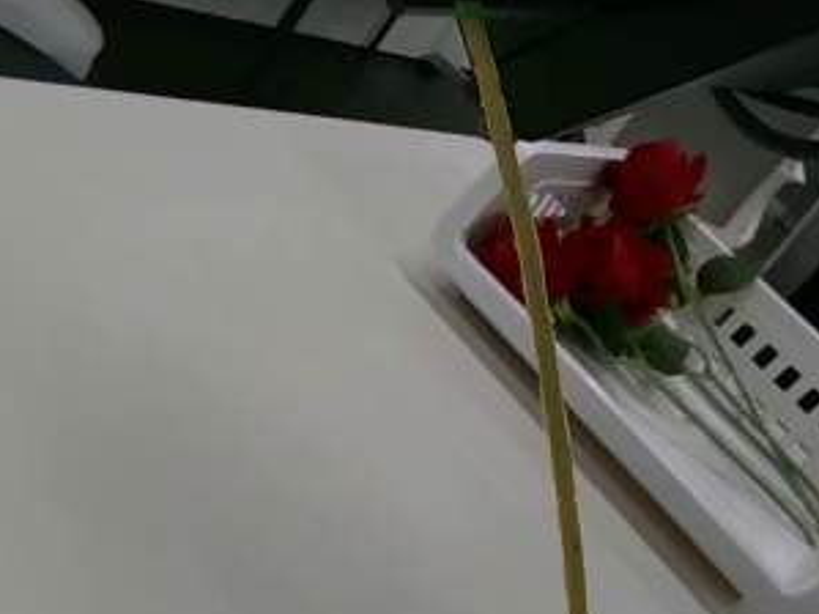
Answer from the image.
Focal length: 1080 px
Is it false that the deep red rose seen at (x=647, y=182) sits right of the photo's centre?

No

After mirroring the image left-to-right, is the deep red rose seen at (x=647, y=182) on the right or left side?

Left

